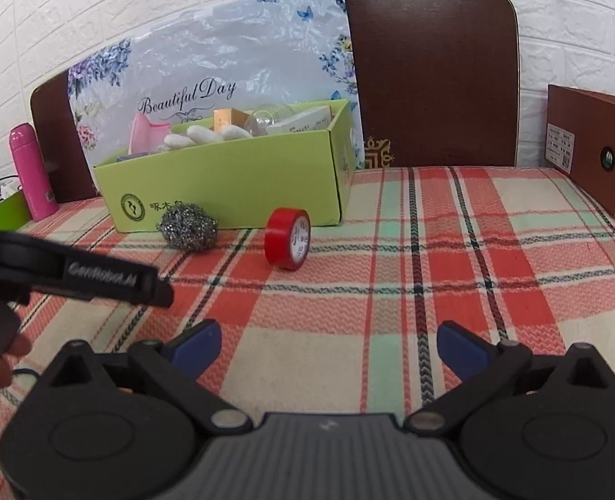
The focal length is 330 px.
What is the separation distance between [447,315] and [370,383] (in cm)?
6.9

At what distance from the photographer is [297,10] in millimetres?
338

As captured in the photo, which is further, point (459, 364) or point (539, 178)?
point (539, 178)

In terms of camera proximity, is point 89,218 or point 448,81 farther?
point 89,218

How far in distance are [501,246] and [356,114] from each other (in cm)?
24.9

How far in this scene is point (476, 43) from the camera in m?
0.316

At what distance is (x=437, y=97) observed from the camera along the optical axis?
14.37 inches

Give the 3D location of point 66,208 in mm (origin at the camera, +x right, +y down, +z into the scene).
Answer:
(-462, -74, 520)

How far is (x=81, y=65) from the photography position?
41.9 centimetres

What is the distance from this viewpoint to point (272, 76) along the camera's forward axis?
1.280 feet

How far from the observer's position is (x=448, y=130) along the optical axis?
0.383m

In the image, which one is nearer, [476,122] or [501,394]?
[501,394]

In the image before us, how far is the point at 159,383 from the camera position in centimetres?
6.9

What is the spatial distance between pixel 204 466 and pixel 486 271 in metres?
0.233

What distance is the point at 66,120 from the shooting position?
1.569 feet

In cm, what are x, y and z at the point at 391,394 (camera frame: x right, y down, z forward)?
(4.3, 7.6, 16.1)

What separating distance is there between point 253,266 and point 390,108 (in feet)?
0.863
